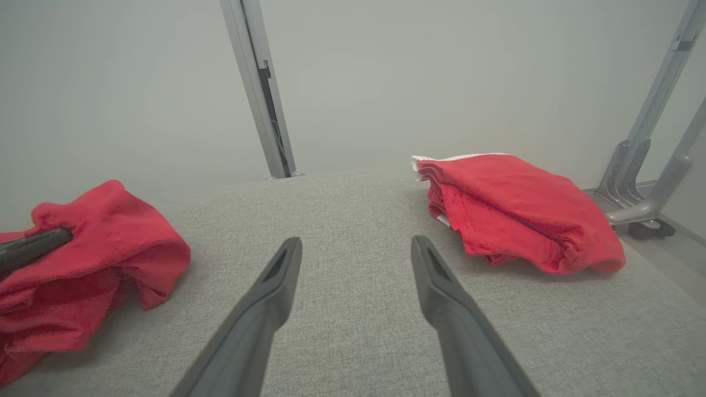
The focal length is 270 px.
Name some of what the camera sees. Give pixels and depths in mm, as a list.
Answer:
- garment (94, 258): 171 mm

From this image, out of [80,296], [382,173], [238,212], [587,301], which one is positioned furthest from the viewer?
[382,173]

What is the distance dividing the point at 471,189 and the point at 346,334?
161mm

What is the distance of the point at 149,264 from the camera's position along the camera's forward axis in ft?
0.67

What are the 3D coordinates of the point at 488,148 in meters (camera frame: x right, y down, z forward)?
(0.377, -0.198, 0.743)

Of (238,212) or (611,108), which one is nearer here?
(238,212)

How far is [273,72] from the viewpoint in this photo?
0.60 metres

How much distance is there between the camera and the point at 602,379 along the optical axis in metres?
0.16

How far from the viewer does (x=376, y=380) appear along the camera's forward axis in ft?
0.56

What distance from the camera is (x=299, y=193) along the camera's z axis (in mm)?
375

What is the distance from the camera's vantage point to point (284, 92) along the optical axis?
2.035ft

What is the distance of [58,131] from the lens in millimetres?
602

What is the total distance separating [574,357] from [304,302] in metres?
0.19

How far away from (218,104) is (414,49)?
17.91 inches

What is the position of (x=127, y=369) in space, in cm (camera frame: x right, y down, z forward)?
(-15.4, 10.2, 18.1)

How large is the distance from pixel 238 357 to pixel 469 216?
21.8 cm

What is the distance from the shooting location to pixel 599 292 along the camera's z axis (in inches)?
8.23

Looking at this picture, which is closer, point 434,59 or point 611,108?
point 434,59
